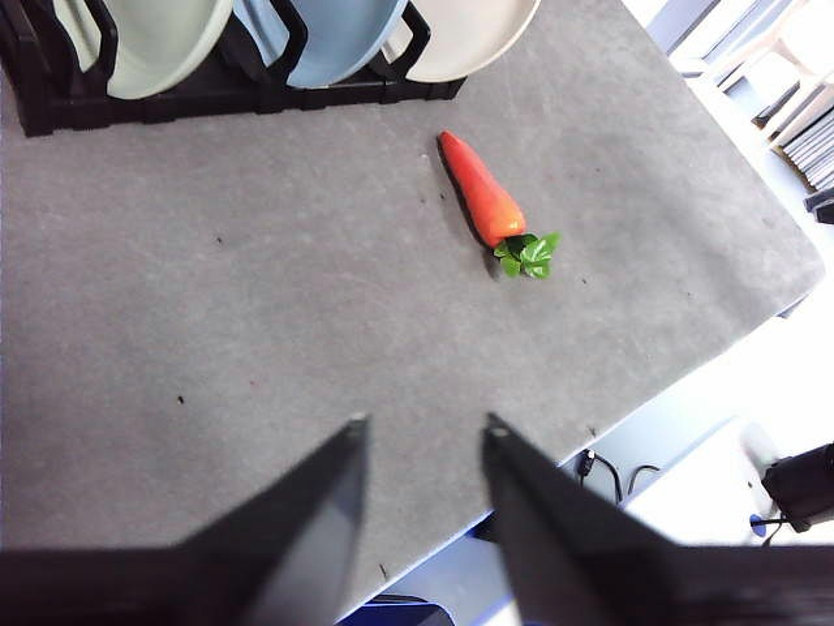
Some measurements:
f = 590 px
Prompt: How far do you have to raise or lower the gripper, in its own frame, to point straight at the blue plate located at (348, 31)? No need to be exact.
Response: 12 centimetres up

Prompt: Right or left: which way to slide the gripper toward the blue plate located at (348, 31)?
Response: left

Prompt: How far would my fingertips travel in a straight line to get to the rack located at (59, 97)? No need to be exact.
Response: 39 centimetres

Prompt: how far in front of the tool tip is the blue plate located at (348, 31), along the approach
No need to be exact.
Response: 40 centimetres

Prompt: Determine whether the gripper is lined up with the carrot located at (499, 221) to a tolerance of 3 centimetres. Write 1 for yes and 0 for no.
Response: 0

